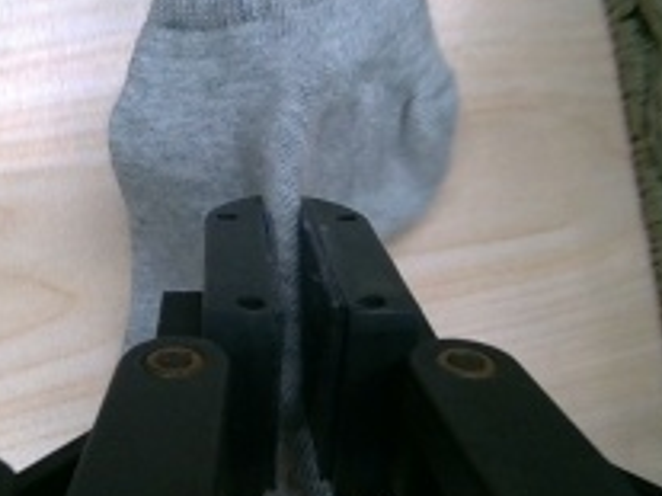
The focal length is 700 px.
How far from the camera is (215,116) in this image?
0.433 ft

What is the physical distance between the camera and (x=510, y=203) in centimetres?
16.5

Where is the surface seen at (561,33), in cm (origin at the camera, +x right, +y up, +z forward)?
(5.2, 4.9, 16.9)

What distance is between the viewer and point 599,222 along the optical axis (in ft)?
0.551

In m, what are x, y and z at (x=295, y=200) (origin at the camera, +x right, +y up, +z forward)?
(-0.006, 0.008, 0.118)

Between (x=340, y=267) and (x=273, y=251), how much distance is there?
16 millimetres

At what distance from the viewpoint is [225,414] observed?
0.223 feet

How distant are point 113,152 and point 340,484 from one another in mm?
86

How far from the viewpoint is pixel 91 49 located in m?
0.151

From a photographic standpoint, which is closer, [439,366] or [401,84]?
[439,366]

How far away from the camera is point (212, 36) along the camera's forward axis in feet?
0.435

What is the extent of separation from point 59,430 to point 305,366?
0.248 ft

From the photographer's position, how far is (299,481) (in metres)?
0.111

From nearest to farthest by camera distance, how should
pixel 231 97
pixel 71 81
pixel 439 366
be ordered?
pixel 439 366 → pixel 231 97 → pixel 71 81

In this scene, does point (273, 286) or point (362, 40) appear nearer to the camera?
point (273, 286)

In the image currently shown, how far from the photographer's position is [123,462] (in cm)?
5.9
